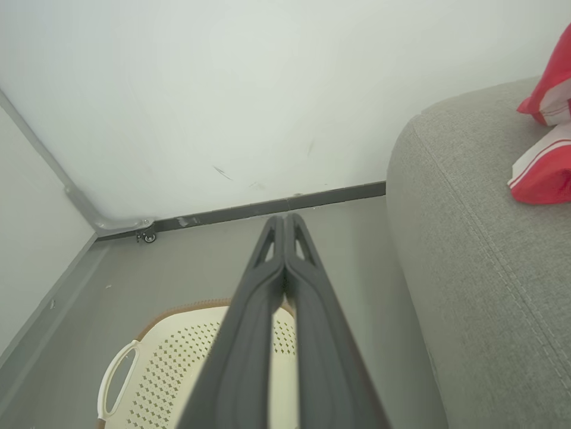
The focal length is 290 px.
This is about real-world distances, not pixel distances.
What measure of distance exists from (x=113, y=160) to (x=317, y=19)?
2.171 feet

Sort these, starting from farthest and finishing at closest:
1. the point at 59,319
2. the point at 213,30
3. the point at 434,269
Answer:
the point at 59,319, the point at 213,30, the point at 434,269

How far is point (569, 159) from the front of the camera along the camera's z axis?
0.695 ft

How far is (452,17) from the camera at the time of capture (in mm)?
590

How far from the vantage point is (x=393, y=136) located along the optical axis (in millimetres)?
750

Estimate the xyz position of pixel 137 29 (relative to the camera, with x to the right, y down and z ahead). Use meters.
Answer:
(-0.322, -0.404, 0.644)

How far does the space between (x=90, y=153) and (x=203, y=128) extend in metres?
0.370

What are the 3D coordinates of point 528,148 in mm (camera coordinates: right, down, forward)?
(229, -62, 287)

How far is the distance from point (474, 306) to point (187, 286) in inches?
27.19

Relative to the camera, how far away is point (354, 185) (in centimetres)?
85.0

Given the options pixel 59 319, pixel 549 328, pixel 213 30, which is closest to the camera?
pixel 549 328

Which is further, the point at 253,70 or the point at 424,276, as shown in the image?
the point at 253,70

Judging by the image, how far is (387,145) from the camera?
76.7 cm

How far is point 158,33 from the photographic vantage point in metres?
0.647

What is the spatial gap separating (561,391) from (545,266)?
0.278 feet

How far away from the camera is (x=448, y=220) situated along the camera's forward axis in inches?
12.04

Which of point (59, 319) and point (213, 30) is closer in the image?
point (213, 30)

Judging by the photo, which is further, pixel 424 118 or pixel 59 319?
pixel 59 319

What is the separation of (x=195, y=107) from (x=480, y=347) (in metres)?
0.739

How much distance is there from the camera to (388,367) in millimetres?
511

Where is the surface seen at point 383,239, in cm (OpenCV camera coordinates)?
(24.3, 6.2, 73.9)

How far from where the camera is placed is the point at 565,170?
21.4 centimetres

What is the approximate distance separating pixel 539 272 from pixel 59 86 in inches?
39.16
